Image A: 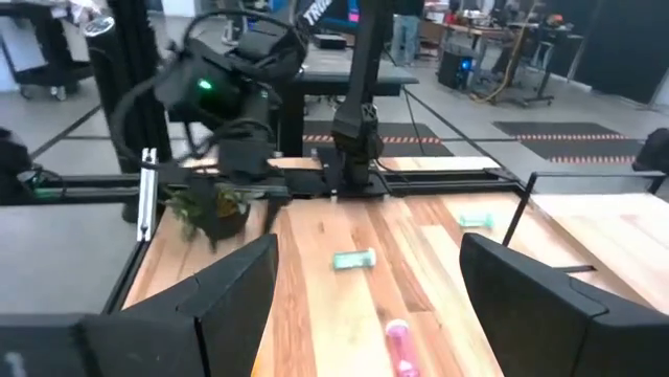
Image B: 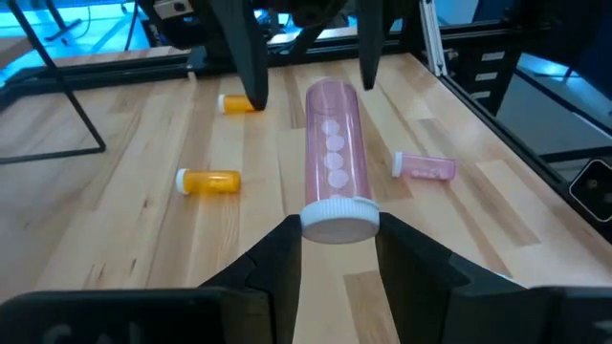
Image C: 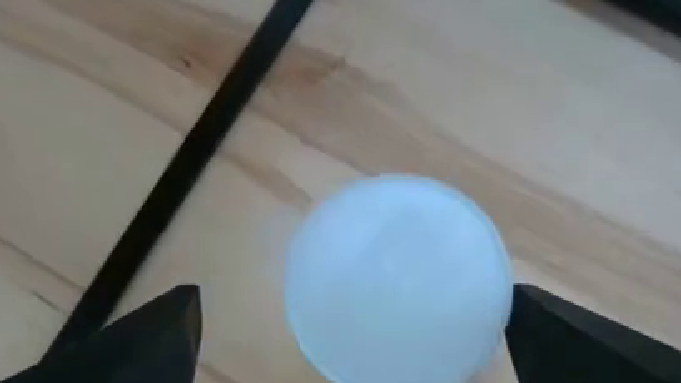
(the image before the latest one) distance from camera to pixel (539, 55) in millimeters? around 2606 millimeters
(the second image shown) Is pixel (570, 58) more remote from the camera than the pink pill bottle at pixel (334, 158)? yes
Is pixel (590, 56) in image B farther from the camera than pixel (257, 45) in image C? yes
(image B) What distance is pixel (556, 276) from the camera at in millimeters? around 245 millimeters
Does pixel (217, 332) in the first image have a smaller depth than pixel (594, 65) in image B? yes
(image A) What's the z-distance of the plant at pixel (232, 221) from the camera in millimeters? around 524 millimeters
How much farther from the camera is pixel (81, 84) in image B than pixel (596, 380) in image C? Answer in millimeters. 474 millimeters
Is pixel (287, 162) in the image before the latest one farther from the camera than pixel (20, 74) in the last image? yes
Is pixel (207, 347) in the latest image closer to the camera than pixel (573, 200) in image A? yes
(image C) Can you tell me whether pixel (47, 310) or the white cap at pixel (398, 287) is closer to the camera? the white cap at pixel (398, 287)
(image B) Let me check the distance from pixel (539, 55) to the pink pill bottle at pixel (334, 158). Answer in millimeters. around 3329 millimeters
